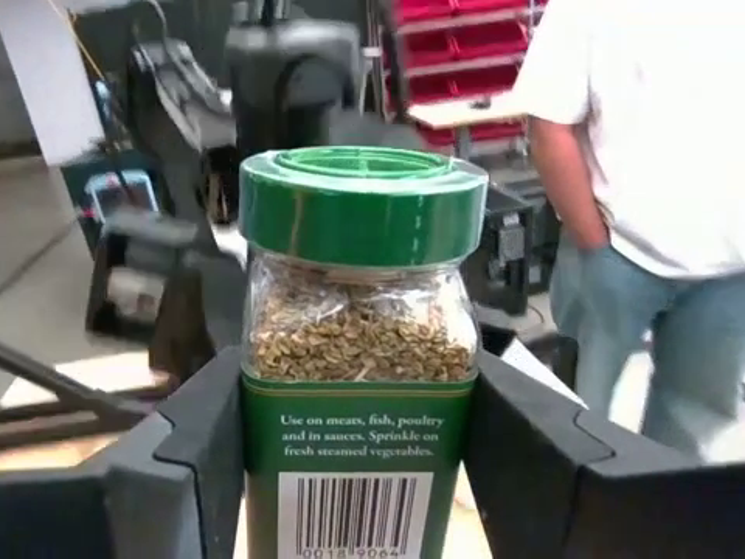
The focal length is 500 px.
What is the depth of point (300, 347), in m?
0.084
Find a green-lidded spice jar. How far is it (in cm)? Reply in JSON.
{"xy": [360, 225], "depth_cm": 7.6}
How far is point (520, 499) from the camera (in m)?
0.074
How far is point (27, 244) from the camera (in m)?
3.973
